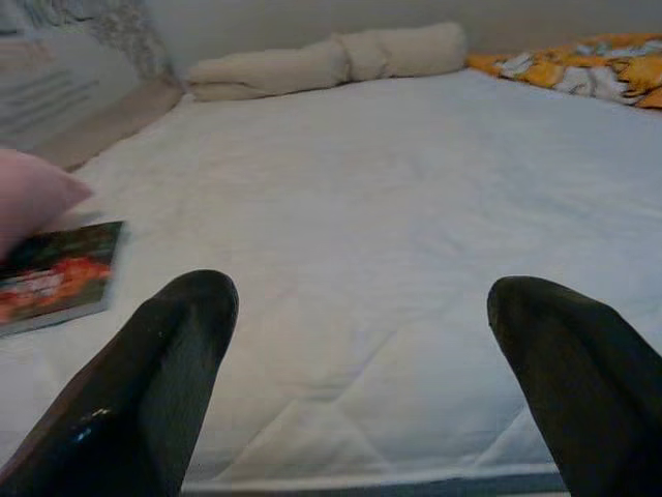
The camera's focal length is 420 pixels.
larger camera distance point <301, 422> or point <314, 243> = Point <314, 243>
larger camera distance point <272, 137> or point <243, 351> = Point <272, 137>
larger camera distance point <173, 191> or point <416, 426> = Point <173, 191>
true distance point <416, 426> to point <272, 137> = 70.4 cm
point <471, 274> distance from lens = 41.4 cm
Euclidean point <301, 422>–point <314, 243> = 22.0 cm
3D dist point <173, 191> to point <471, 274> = 50.2 cm
